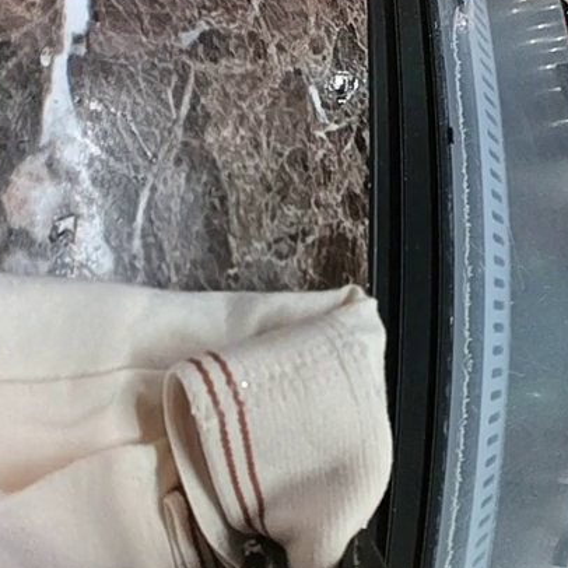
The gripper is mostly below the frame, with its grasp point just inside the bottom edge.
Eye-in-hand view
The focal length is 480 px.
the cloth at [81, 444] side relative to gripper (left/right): left
